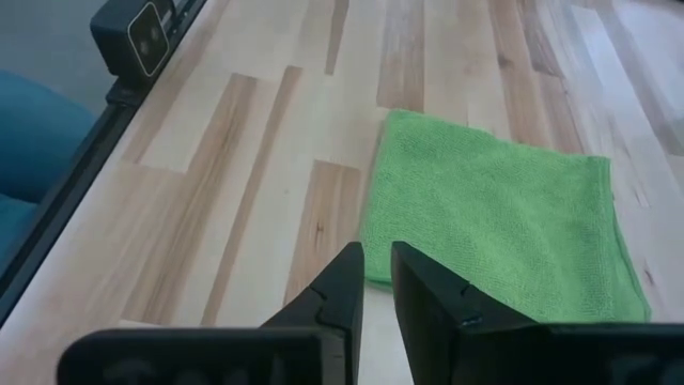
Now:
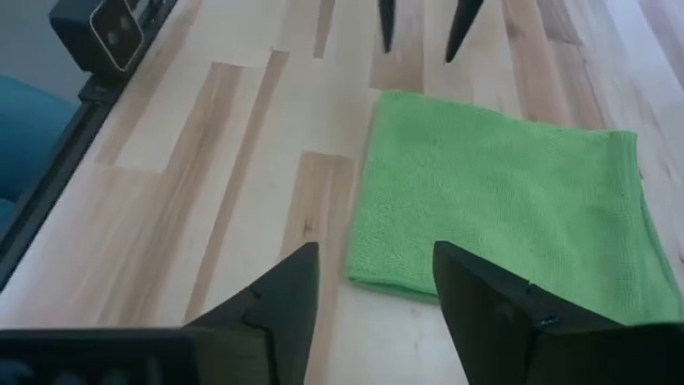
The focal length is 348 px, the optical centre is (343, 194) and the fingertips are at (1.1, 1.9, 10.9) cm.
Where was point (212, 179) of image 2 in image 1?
[231, 181]
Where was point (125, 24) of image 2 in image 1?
[155, 34]
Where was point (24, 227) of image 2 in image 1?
[53, 219]
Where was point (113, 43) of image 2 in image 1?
[144, 51]
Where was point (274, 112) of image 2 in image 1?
[288, 123]
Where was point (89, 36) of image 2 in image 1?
[124, 45]
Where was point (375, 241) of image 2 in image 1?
[382, 244]
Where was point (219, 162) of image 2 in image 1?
[238, 166]
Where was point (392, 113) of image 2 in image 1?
[397, 130]
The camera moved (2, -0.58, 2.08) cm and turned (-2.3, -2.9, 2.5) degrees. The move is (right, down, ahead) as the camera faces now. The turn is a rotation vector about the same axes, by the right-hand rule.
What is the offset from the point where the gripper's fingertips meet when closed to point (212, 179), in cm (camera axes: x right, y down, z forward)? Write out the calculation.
Same point in image 1: (231, 181)
Lens distortion: small
Without the rotation = (231, 181) rotated by (2.3, 2.9, -2.5) degrees = (249, 172)
Parallax in x = 249 - 212 = 37 px
Pixels from centre = 249 - 343 = -94 px
Depth = (focal length * move right - pixels from centre * move ahead) / parallax = (348 * 2 - (-94) * 2.08) / 37 = (696 - (-195.52)) / 37 = 891.52 / 37 = 24.1 cm
Right of the camera = (x - centre x) * depth / focal length = (212 - 343) * 24.1 / 348 = -9.1 cm
Down from the camera = (y - centre y) * depth / focal length = (179 - 194) * 24.1 / 348 = -1.0 cm
From the fingertips = (right, down, depth) - fingertips = (-9.1, -1.0, 24.1) - (1.1, 1.9, 10.9) = (-10.2, -2.9, 13.2) cm
If I closed now, would that point be between the fingertips? no
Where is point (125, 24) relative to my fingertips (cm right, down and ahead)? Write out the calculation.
Same point in image 1: (155, 34)
Lens distortion: small
Without the rotation = (155, 34) rotated by (2.3, 2.9, -2.5) degrees = (167, 29)
Parallax in x = 167 - 125 = 42 px
Pixels from centre = 167 - 343 = -176 px
Depth = (focal length * move right - pixels from centre * move ahead) / parallax = (348 * 2 - (-176) * 2.08) / 42 = (696 - (-366.08)) / 42 = 1062.08 / 42 = 25.3 cm
Right of the camera ~ -16.1 cm
Down from the camera ~ -12.5 cm
From the fingertips = (right, down, depth) - fingertips = (-16.1, -12.5, 25.3) - (1.1, 1.9, 10.9) = (-17.2, -14.4, 14.4) cm
If I closed now, would that point be between the fingertips? no
